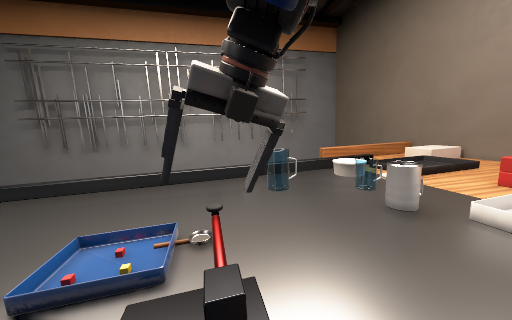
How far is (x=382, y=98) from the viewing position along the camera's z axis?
2401 mm

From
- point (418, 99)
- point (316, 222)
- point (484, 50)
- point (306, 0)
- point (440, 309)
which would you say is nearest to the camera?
point (306, 0)

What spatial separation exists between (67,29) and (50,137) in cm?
128.5

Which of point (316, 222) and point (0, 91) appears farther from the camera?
point (0, 91)

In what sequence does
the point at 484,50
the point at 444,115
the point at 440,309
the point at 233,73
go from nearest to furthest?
1. the point at 233,73
2. the point at 440,309
3. the point at 484,50
4. the point at 444,115

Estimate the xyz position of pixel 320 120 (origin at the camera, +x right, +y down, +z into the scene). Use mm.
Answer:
(1074, -658, 3275)

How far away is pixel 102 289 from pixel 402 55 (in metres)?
2.911

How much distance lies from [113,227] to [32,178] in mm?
2823

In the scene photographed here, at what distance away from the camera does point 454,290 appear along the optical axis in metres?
0.372

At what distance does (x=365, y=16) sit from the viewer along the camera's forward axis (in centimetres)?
254.4

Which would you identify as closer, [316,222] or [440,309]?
[440,309]

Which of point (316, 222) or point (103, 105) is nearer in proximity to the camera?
point (316, 222)

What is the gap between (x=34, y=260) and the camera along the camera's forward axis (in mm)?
525

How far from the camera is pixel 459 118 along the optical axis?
5.554 ft

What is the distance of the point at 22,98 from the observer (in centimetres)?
229.0

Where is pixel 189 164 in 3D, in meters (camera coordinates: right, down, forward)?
(-0.963, 0.065, 2.851)

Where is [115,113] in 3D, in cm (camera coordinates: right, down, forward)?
(-177.1, -58.6, 247.9)

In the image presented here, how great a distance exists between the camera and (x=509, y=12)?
137.6 cm

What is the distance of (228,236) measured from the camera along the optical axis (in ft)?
1.969

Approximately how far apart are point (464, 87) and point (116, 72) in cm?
363.6

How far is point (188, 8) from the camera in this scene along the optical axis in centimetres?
243.6

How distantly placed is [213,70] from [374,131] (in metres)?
2.828

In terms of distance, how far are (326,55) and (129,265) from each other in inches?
141.65
